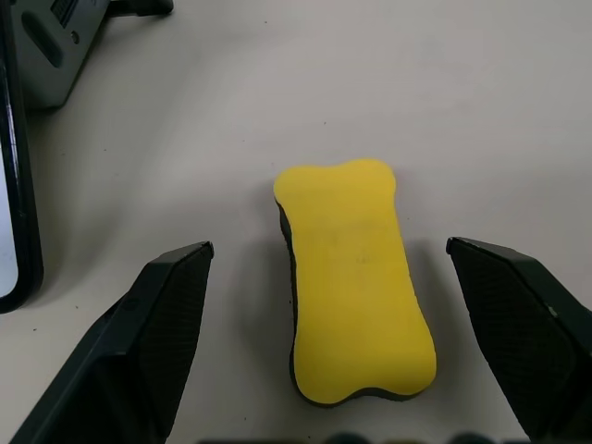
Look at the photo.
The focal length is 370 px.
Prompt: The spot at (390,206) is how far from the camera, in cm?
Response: 11 cm

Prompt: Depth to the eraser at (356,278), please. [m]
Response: 0.10 m

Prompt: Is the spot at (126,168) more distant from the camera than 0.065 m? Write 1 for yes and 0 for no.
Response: 1

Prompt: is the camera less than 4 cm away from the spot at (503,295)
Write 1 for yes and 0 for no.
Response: 0

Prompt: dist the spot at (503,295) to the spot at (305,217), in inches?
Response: 2 in

